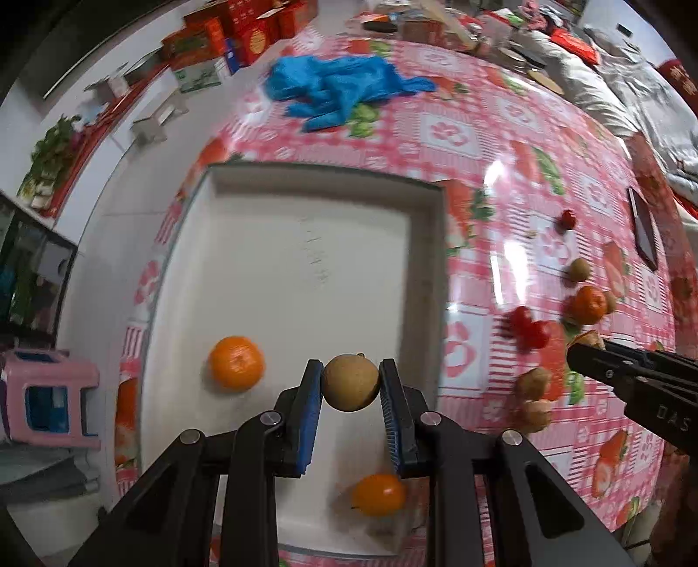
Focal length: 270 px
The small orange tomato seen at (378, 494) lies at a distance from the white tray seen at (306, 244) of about 19 cm.
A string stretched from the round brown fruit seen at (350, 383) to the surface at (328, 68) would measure 37 cm.
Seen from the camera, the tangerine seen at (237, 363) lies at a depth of 16 cm.
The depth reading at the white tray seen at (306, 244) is 21 cm.
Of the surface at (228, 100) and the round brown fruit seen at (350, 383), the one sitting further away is the surface at (228, 100).
